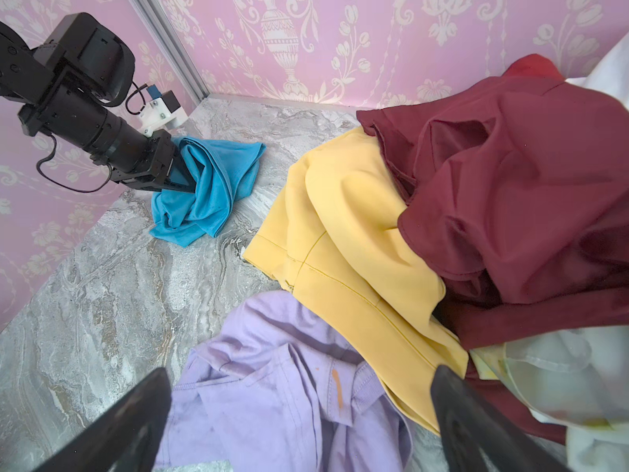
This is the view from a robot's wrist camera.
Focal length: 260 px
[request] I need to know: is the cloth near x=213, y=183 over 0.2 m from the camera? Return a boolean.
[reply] true
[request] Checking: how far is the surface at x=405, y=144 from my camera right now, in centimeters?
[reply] 37.1 cm
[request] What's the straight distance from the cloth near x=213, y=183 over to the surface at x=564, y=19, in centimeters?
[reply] 48.1 cm
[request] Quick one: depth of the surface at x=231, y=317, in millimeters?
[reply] 309 mm
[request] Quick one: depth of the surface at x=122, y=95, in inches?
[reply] 12.2 in
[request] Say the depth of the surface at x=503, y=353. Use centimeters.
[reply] 19.6 cm
